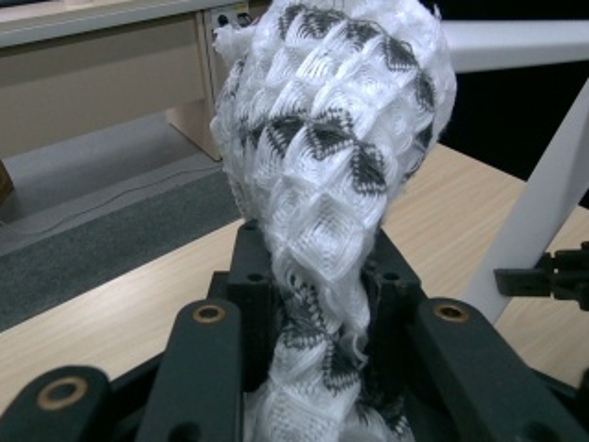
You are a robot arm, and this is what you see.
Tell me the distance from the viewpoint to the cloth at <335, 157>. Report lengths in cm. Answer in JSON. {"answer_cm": 7.6}
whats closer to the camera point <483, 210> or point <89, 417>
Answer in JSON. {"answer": "point <89, 417>"}
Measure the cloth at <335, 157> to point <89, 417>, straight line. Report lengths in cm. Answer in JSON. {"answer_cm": 5.7}
